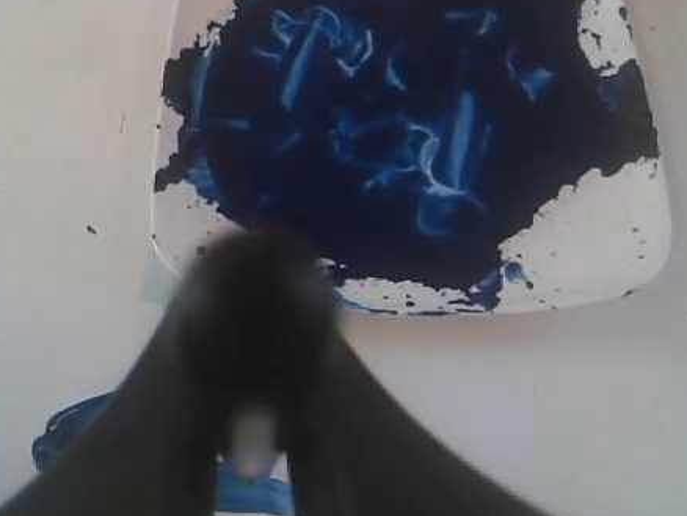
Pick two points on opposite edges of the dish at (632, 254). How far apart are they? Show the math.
Physical span ≈ 24.5 cm
Edge pixels: (157, 121), (649, 109)
Span in the image = sqrt((649 - 157)^2 + (121 - 109)^2) = 492 px
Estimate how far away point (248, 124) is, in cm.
41.5
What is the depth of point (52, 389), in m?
0.363
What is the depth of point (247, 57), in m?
0.438
